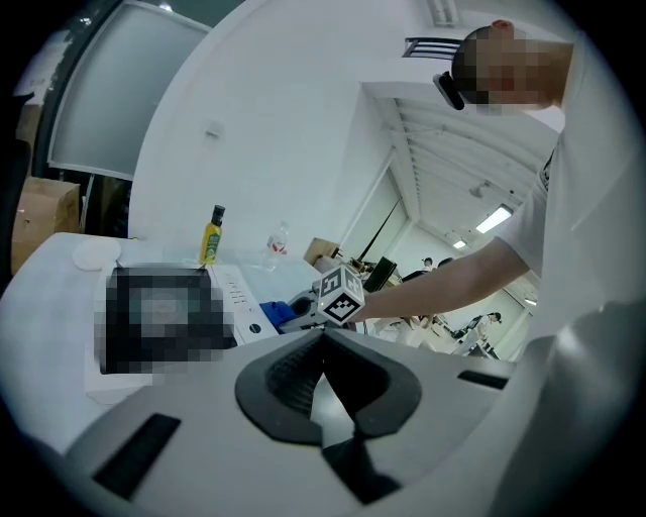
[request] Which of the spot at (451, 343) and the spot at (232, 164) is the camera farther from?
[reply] The spot at (451, 343)
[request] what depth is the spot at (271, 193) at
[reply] 1.156 m
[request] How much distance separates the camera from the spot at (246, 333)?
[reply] 0.245 m
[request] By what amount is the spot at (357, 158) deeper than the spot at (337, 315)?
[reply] 1.286 m
